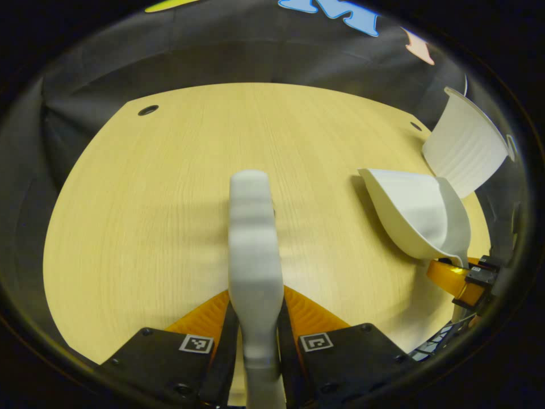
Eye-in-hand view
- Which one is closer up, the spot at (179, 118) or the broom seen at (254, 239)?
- the broom seen at (254, 239)
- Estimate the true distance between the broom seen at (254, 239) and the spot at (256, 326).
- 67 millimetres
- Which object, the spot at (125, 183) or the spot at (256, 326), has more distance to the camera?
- the spot at (125, 183)
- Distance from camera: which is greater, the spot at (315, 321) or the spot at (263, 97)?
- the spot at (263, 97)
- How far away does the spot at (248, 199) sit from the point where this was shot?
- 134 millimetres
